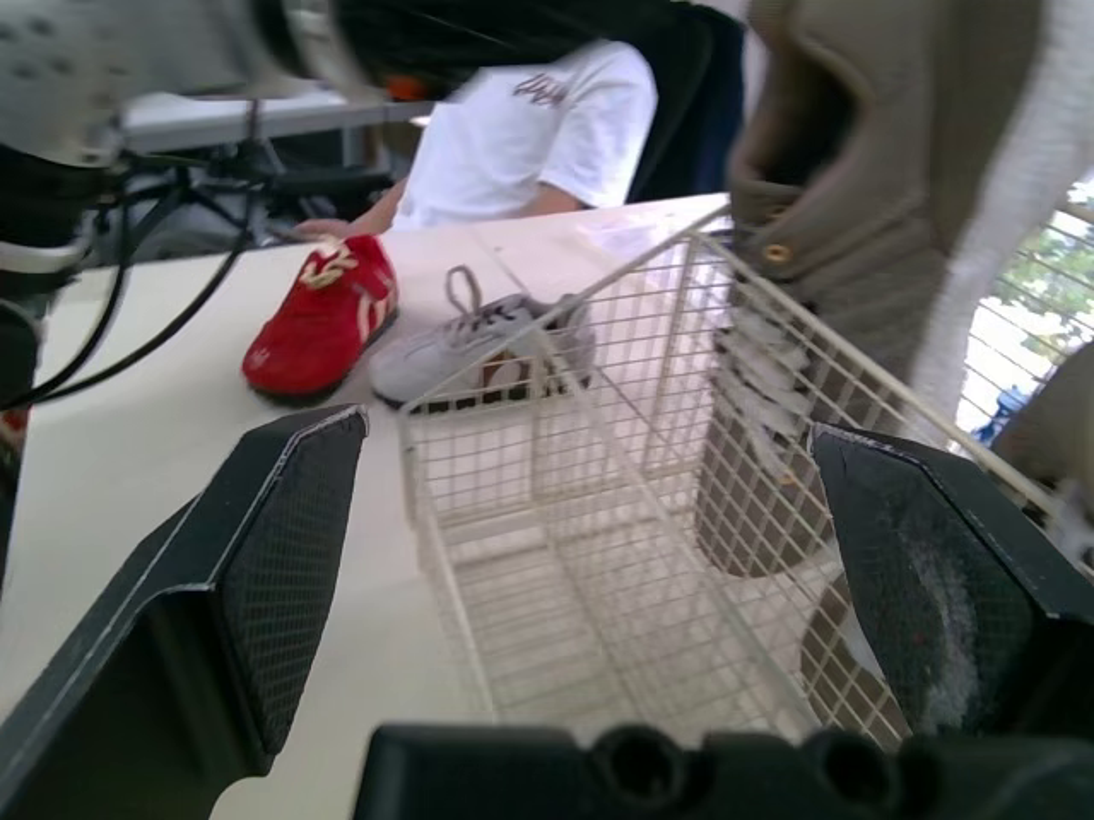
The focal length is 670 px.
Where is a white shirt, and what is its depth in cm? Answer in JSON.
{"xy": [564, 123], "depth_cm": 90.5}
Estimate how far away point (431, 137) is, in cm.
97.7
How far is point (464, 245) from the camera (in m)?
0.65
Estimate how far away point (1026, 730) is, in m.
0.06
